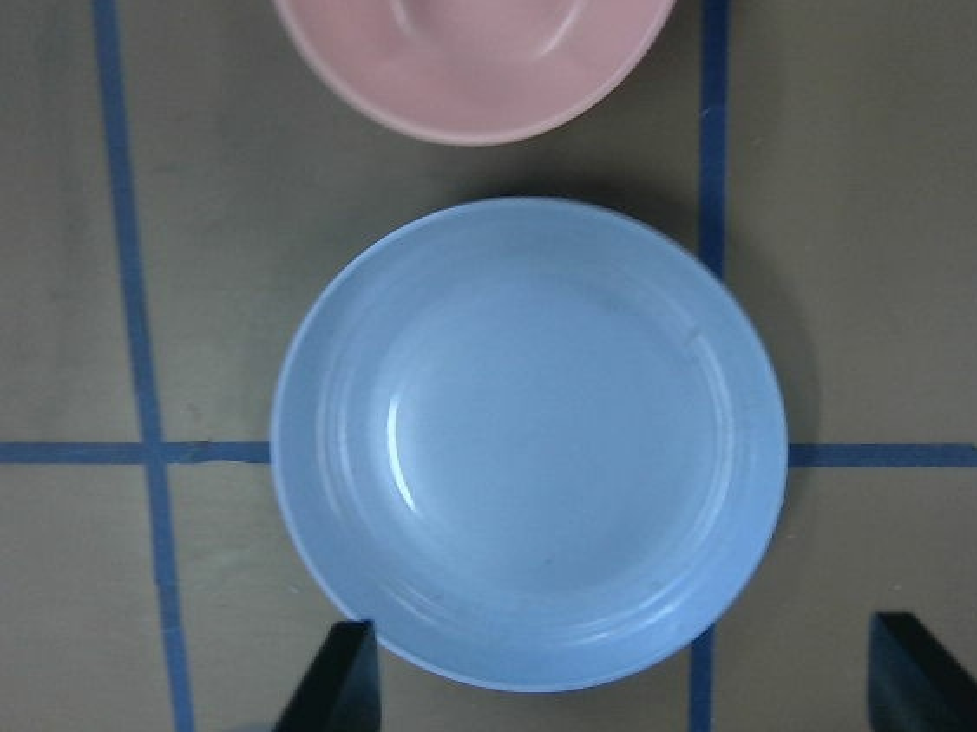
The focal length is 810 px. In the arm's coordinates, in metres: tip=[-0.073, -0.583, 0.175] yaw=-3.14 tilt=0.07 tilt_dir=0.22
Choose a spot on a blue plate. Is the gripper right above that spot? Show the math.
Blue plate: at (530, 431)
Spot straight below the gripper: (619, 430)
Error right in the picture ≈ -0.037 m
Error up in the picture ≈ 0.000 m
Picture right, in the arm's axes = (cos(yaw), sin(yaw)) = (cos(-3.14), sin(-3.14)) = (-1.000, -0.002)
Picture up, in the arm's axes = (-sin(yaw), cos(yaw)) = (0.002, -1.000)
Move = error right × picture right + error up × picture up = -0.037 × (-1.000, -0.002) + 0.000 × (0.002, -1.000) = (0.037, 0.000) m
Target = tip + move = (-0.073, -0.583) + (0.037, 0.000) = (-0.036, -0.583) m
Distance to move = √(0.037² + 0.000²) = 0.037 m
Lined up (within 0.02 m)? 0.037 ≥ 0.02, so no
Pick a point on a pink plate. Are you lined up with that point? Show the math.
Pink plate: at (464, 35)
Spot straight below the gripper: (619, 430)
Error right in the picture ≈ -0.057 m
Error up in the picture ≈ 0.155 m
Picture right, in the arm's axes = (cos(yaw), sin(yaw)) = (cos(-3.14), sin(-3.14)) = (-1.000, -0.002)
Picture up, in the arm's axes = (-sin(yaw), cos(yaw)) = (0.002, -1.000)
Move = error right × picture right + error up × picture up = -0.057 × (-1.000, -0.002) + 0.155 × (0.002, -1.000) = (0.057, -0.155) m
Target = tip + move = (-0.073, -0.583) + (0.057, -0.155) = (-0.016, -0.738) m
Distance to move = √(0.057² + (-0.155)²) = 0.165 m
Lined up (within 0.02 m)? 0.165 ≥ 0.02, so no
